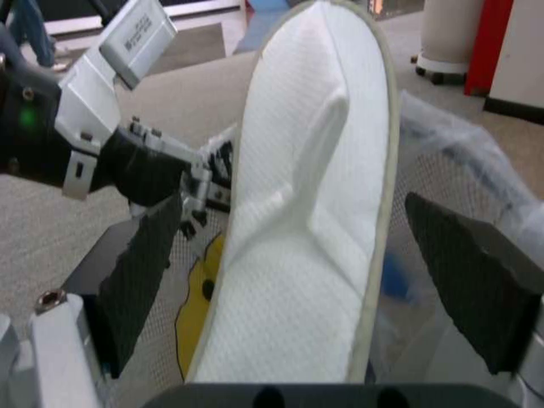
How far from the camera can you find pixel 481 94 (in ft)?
4.366

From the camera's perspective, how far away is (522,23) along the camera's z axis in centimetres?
106.2

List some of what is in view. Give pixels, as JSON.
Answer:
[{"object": "slipper", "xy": [306, 198]}]

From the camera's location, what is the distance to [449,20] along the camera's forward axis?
1.421 meters

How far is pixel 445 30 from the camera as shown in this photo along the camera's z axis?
1.452 metres

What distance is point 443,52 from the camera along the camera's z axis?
1484 millimetres

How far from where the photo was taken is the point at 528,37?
3.472 ft

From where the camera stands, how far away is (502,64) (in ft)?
3.740

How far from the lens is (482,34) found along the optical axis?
125.3cm
